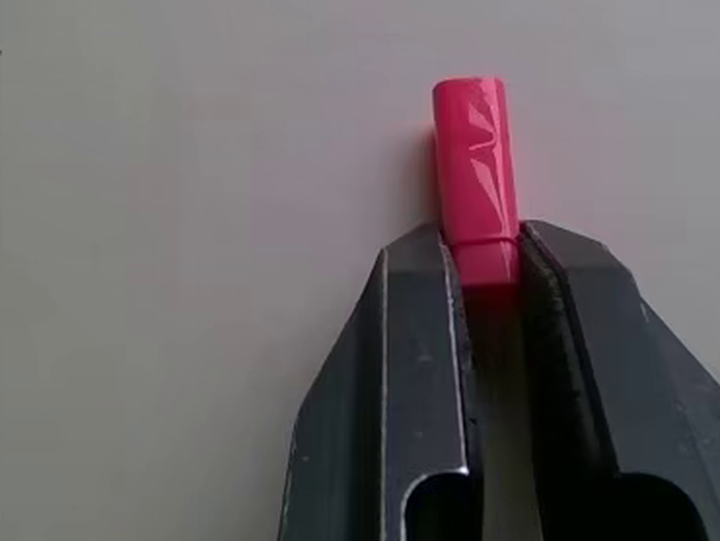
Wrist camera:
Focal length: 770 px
How far off is the small red-pink plastic cap at (473, 174) from whoever took this picture? No need to be exact. Say it as you would aloud. ten centimetres
Between the point at (160, 244) and the small red-pink plastic cap at (473, 174), what's the distance? No need to be exact. Say it as you would aloud. five centimetres
Camera-to-point at (684, 267) range? No need to be exact. Say it as you would aloud. eleven centimetres
